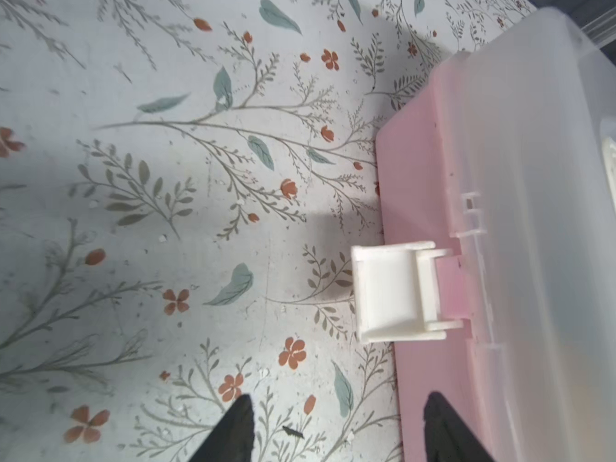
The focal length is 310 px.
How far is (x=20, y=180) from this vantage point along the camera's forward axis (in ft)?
0.47

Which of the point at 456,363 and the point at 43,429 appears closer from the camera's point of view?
the point at 43,429

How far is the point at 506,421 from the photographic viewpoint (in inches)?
5.30

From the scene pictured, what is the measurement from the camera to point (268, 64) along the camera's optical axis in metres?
0.21

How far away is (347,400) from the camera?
7.42 inches

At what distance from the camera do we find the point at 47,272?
5.52 inches

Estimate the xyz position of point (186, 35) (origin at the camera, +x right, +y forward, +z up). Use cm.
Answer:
(-7.0, 19.1, 10.7)

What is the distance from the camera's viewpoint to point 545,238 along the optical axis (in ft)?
0.42

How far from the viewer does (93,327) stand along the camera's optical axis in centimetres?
14.3

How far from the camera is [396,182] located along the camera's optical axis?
21.3 cm

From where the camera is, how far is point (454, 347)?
6.41 inches

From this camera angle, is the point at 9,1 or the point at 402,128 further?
the point at 402,128

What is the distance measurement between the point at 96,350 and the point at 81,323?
0.01 metres

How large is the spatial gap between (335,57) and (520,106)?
148 mm

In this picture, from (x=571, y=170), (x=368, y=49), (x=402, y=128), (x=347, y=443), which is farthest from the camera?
(x=368, y=49)

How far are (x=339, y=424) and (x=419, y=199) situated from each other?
13.8 centimetres

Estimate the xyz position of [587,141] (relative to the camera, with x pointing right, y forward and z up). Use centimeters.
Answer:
(12.1, 12.2, 3.6)

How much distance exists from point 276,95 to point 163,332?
0.15 m

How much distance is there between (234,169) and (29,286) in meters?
0.10

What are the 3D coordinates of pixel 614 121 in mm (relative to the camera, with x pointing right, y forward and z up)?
(169, 153, 56)

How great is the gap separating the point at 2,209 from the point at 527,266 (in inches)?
8.92

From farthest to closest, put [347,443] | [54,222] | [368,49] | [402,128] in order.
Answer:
1. [368,49]
2. [402,128]
3. [347,443]
4. [54,222]

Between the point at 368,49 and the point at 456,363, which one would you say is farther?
the point at 368,49
